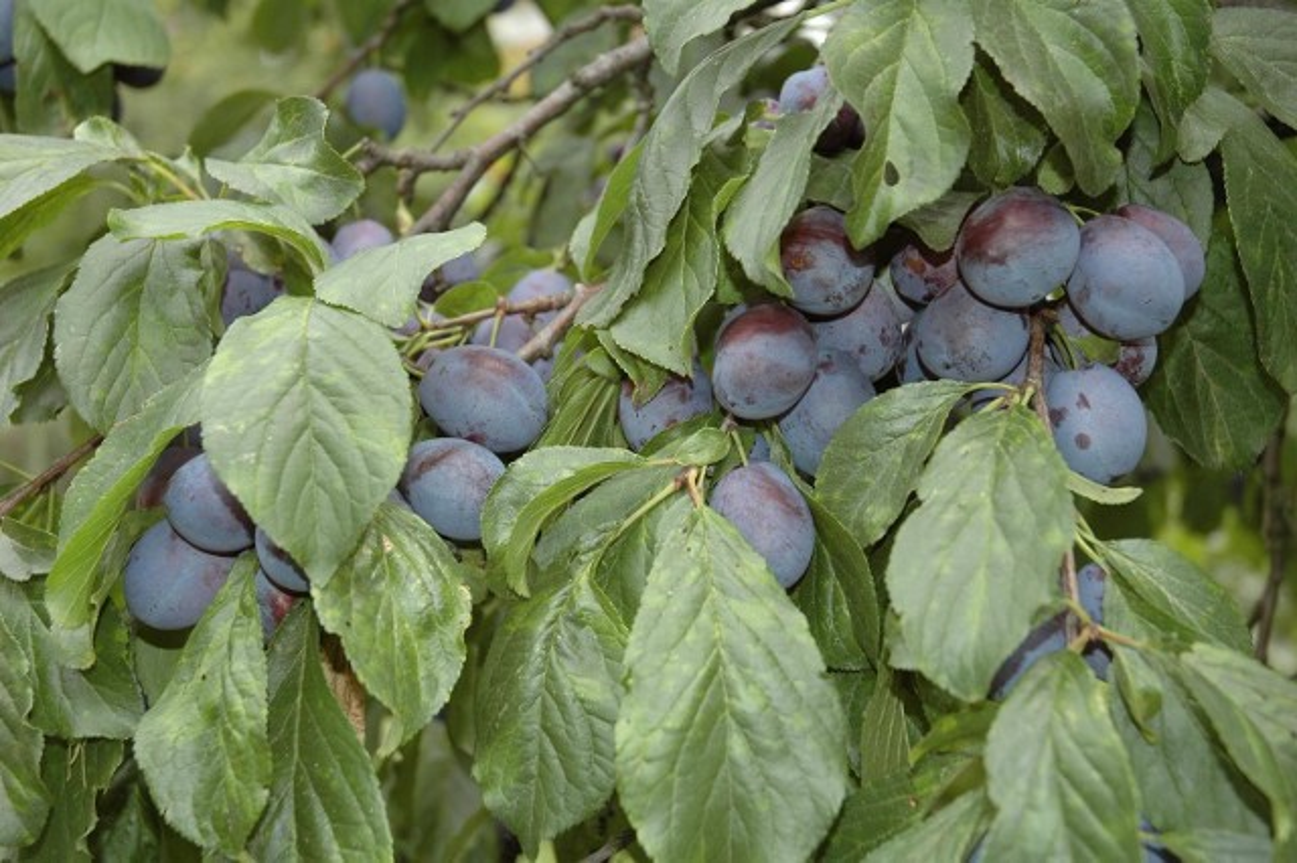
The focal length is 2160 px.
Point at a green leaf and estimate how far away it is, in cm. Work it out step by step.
Pixel: (675, 163)
Opposite edges: (590, 325), (793, 17)
Apparent size = √((793 − 590)² + (325 − 17)²) = 369 px
Actual size ≈ 11.2 cm
Depth = focal length × actual size ÷ apparent size = 2160 × 11.2 ÷ 369 = 65.6 cm
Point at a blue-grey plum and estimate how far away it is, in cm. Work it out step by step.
Pixel: (769, 517)
Opposite edges: (736, 468), (805, 572)
Apparent size = √((805 − 736)² + (572 − 468)²) = 125 px
Actual size ≈ 3.6 cm
Depth = focal length × actual size ÷ apparent size = 2160 × 3.6 ÷ 125 = 62.2 cm
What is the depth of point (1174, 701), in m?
0.56
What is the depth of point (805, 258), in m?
0.65
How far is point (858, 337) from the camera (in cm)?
66.7
